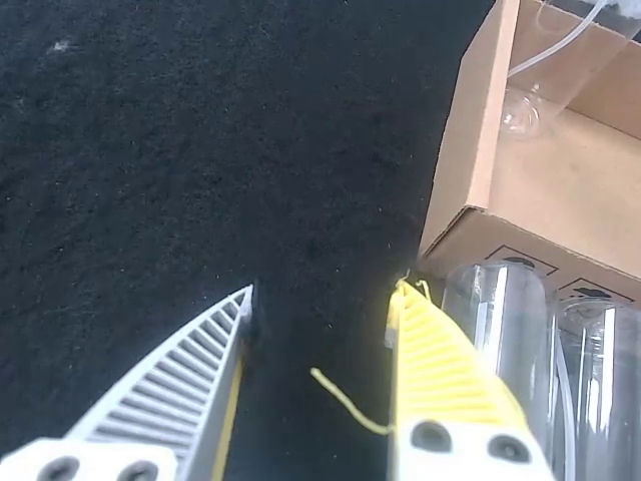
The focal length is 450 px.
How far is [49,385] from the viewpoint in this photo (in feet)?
0.510

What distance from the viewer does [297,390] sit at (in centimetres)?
17.1

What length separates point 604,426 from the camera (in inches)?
6.09

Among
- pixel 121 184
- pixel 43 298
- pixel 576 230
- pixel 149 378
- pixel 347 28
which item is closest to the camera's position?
pixel 149 378

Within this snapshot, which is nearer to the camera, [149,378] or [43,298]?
[149,378]

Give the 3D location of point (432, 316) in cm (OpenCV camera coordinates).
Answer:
(3.3, 2.2, 12.0)

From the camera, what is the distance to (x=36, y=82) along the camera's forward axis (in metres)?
0.220

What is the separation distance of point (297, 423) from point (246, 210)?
92 millimetres

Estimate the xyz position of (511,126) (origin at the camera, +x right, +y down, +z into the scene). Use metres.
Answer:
(0.117, -0.062, 0.264)

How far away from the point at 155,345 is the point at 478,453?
0.412 ft

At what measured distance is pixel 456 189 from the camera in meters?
0.184

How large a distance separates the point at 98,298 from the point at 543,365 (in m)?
0.163

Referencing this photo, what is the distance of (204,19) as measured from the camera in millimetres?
266

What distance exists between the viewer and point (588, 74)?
252 mm

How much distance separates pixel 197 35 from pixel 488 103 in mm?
164

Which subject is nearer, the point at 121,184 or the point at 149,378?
the point at 149,378

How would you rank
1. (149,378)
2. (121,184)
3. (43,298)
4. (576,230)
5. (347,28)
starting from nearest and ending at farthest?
(149,378), (43,298), (121,184), (576,230), (347,28)

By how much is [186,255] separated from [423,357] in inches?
4.55

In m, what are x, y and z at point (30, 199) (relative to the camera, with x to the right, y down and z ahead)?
(-0.115, -0.014, 0.188)

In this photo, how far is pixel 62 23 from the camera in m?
0.243

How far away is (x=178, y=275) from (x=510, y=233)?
0.421ft

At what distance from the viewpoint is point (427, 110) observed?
262 millimetres

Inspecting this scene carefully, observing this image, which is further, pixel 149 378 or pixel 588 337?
pixel 588 337
